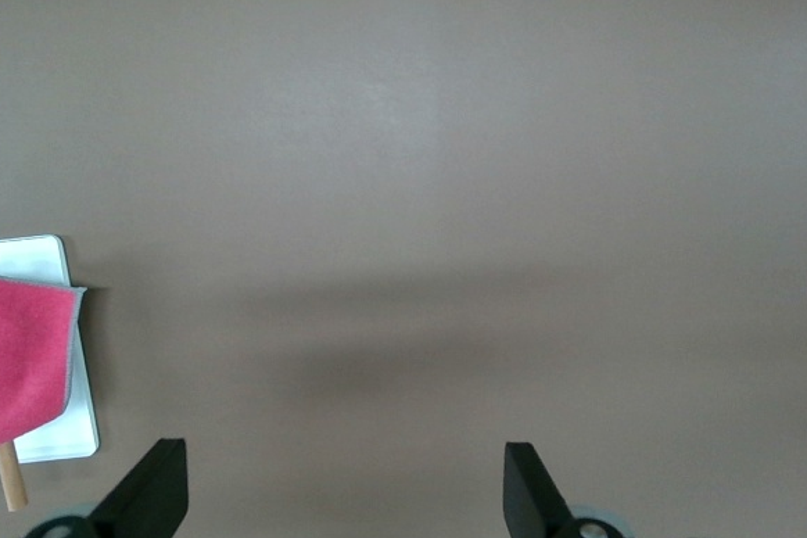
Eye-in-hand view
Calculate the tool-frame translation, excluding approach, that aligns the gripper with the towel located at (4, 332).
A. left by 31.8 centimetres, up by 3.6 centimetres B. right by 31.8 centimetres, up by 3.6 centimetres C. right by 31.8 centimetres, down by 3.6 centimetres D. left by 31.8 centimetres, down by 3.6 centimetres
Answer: D
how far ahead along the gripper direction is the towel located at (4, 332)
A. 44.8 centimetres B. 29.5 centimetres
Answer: B
